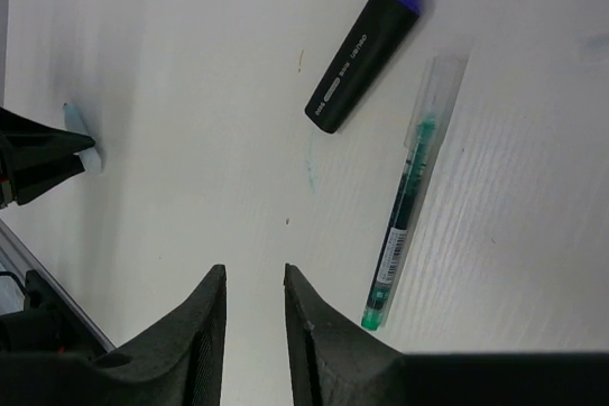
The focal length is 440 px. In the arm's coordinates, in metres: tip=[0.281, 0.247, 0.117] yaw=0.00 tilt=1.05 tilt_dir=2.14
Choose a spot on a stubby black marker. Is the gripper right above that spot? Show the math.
Stubby black marker: at (388, 17)
Spot straight below the gripper: (391, 248)
Gap right in the picture ≈ 0.003 m
Gap up in the picture ≈ 0.112 m
Picture right, in the arm's axes = (cos(yaw), sin(yaw)) = (cos(0.00), sin(0.00)) = (1.000, 0.000)
Picture up, in the arm's axes = (-sin(yaw), cos(yaw)) = (0.000, 1.000)
Move = gap right × picture right + gap up × picture up = 0.003 × (1.000, 0.000) + 0.112 × (0.000, 1.000) = (0.003, 0.112) m
Target = tip + move = (0.281, 0.247) + (0.003, 0.112) = (0.284, 0.359) m
Distance to move = √(0.003² + 0.112²) = 0.112 m
Lined up (within 0.02 m)? 0.112 ≥ 0.02, so no
